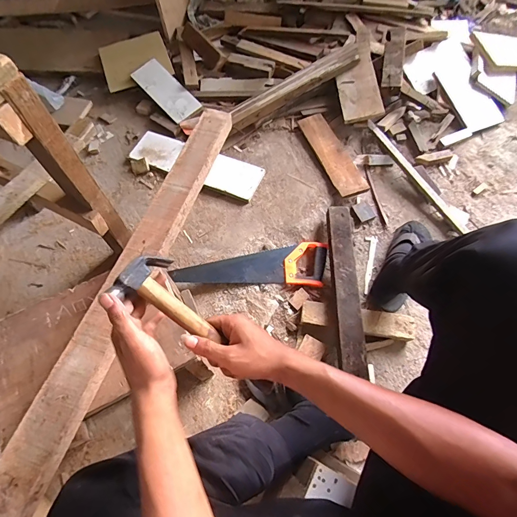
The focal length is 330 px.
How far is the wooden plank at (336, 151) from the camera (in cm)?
101.3
